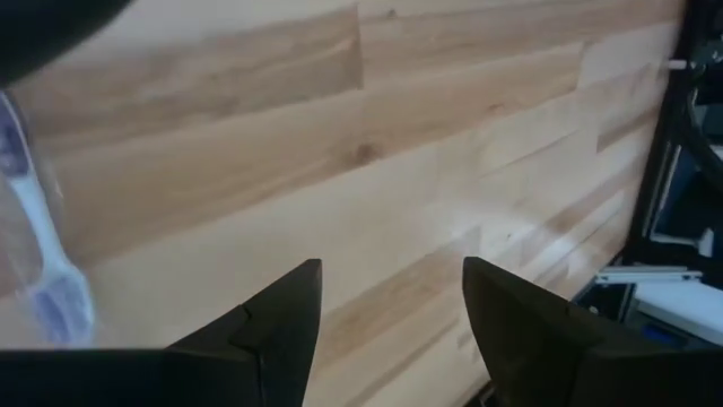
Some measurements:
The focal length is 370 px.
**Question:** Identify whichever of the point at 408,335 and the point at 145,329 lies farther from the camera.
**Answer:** point at 408,335

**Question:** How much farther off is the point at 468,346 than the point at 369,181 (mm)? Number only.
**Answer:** 153

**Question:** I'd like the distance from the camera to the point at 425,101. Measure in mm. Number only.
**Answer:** 232

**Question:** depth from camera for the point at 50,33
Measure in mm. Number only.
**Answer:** 117

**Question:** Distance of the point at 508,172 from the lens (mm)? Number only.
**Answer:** 323

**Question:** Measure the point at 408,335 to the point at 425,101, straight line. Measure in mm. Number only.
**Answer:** 184

